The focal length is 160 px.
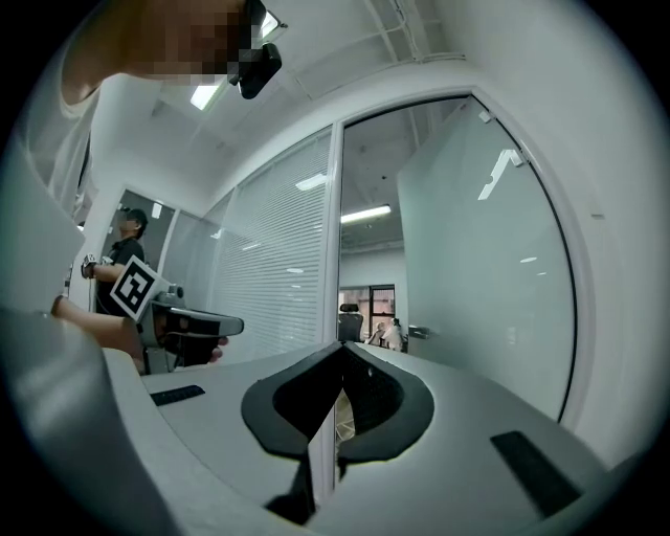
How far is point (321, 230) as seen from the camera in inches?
25.66

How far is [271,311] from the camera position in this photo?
704 millimetres

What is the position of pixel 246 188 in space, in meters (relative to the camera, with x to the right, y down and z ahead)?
(-0.812, -0.685, 1.219)

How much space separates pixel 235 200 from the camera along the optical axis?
4.198ft

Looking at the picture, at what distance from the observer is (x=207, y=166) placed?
1.824 meters

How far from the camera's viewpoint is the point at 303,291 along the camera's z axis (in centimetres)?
63.5

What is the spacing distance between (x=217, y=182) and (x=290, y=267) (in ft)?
7.871

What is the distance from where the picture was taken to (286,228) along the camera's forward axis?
30.89 inches

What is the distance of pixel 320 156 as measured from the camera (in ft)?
2.653

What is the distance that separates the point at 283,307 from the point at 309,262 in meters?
0.236

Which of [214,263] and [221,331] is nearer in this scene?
[221,331]

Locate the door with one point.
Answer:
(483, 272)

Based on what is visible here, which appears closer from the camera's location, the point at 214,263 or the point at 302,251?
the point at 302,251

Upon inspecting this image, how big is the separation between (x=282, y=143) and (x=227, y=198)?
839mm

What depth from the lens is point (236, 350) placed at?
0.788 meters

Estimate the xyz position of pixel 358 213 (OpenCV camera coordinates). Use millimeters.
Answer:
(393, -993, 2886)

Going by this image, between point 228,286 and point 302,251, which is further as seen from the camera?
point 228,286

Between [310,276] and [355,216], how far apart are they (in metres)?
2.536
